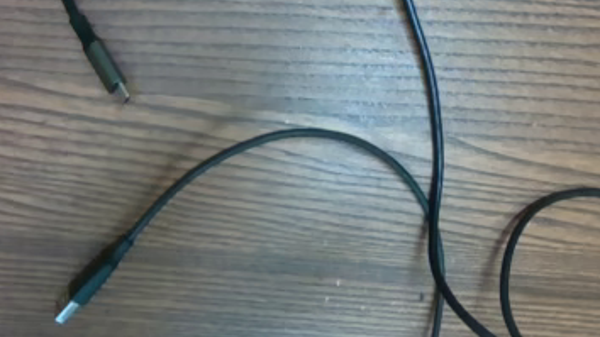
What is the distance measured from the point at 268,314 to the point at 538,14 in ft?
0.709

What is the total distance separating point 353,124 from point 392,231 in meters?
0.060

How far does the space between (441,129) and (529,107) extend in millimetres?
53

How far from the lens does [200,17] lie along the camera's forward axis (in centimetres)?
27.9

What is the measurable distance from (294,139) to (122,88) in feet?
0.263

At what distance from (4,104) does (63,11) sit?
5.0 cm

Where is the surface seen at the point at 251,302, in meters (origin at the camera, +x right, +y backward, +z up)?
(-0.024, -0.288, -0.069)

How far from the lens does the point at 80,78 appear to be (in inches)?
10.95

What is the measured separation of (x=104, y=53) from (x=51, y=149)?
53 millimetres

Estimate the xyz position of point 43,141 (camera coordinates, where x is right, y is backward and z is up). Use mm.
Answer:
(-116, -278, 12)

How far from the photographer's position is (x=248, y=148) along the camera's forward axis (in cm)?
26.1

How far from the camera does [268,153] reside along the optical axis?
0.284 meters

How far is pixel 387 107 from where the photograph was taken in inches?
11.28

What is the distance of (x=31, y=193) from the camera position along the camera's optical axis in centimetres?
27.9

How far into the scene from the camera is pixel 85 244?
0.282m

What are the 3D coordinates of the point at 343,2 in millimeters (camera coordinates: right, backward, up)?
(23, -283, 83)

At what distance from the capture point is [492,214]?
293 mm

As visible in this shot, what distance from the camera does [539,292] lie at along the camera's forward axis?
298mm
